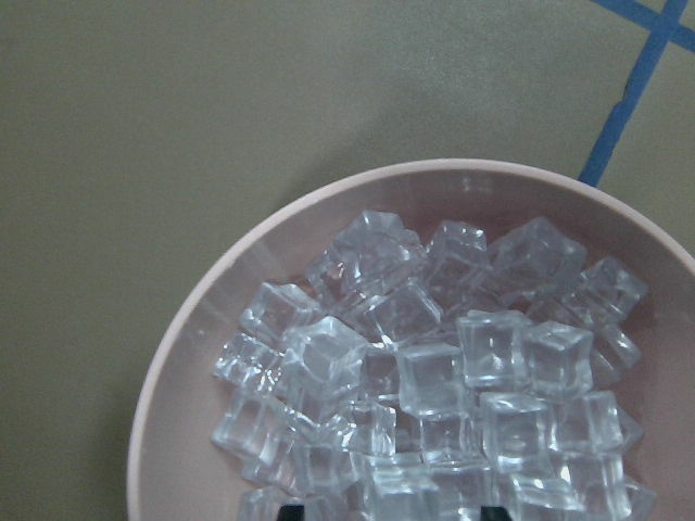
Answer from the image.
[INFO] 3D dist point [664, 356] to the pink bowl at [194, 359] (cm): 17
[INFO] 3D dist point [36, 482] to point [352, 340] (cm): 18
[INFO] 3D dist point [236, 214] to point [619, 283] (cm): 17
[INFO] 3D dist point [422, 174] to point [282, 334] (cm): 8
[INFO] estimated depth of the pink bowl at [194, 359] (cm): 17
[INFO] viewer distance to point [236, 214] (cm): 25
